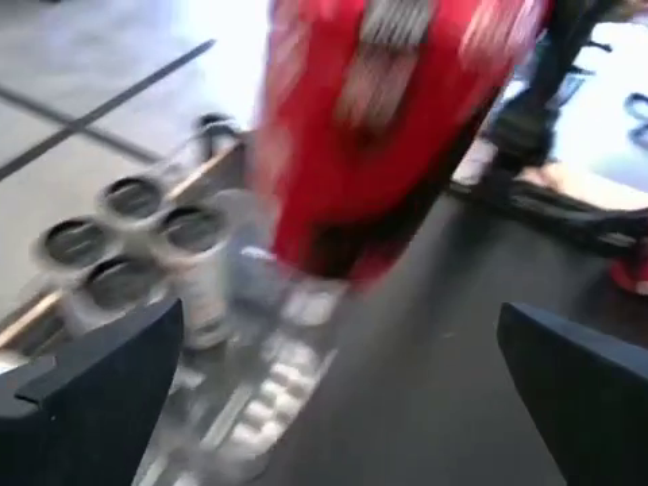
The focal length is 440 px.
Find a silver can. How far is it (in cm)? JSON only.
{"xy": [77, 243], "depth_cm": 34.8}
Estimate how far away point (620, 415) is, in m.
0.07
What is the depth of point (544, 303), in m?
0.56
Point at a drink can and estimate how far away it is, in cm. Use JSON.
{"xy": [123, 285], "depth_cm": 32.8}
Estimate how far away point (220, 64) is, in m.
2.52
